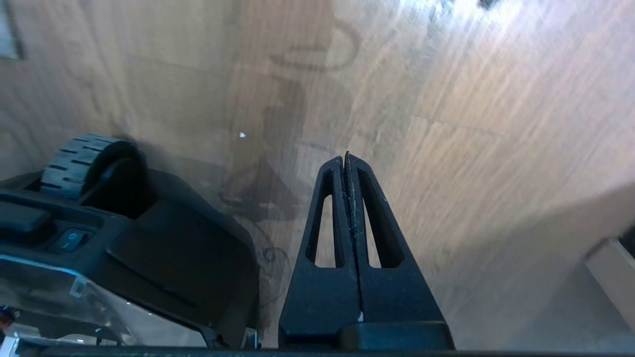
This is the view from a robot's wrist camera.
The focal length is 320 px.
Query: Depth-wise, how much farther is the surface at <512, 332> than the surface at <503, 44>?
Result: 10.6 inches.
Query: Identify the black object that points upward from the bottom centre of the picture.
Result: It is a two-fingered gripper with its fingers closed together.
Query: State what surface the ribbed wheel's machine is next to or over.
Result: The machine is over a wood-look floor.
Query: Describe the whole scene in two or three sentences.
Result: The camera looks down past a pair of closed black gripper fingers at a shiny wood-look floor. A dark machine with a ribbed wheel and a clear section sits at the left, and part of a pale object shows at the right edge. Light reflects off the floor near the top, and shadows fall across parts of it.
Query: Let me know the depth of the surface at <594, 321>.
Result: 23.1 inches.
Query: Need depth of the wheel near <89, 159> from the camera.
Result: 15.8 inches.
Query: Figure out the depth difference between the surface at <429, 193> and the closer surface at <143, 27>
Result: 3.5 inches.
